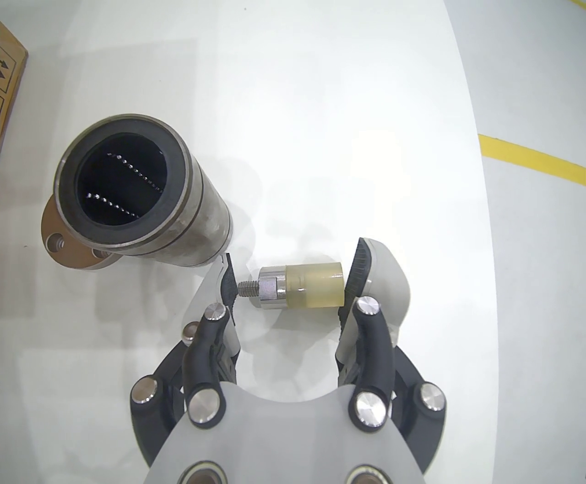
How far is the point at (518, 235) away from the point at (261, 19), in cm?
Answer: 110.2 centimeters
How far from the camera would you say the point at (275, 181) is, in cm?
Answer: 15.7 centimeters
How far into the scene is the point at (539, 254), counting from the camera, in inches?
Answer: 31.5 inches
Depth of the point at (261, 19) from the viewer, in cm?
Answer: 17.6 centimeters
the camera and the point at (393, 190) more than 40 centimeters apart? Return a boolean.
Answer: false
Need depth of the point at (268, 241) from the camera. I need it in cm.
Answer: 15.1 centimeters
